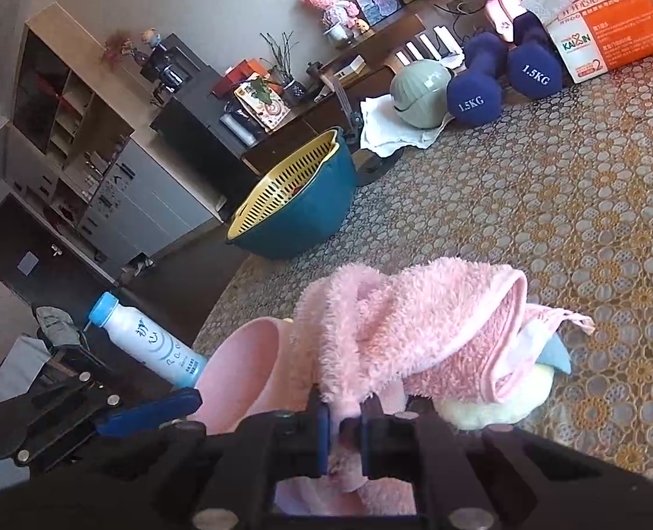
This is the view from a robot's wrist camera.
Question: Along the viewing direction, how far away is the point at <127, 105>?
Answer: 2695 millimeters

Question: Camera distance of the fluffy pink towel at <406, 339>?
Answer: 133 millimeters

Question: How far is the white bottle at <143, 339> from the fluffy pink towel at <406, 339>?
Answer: 388 millimeters

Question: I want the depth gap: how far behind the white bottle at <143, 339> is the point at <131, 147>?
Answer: 2431 millimeters

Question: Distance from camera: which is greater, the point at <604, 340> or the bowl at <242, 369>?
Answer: the bowl at <242, 369>

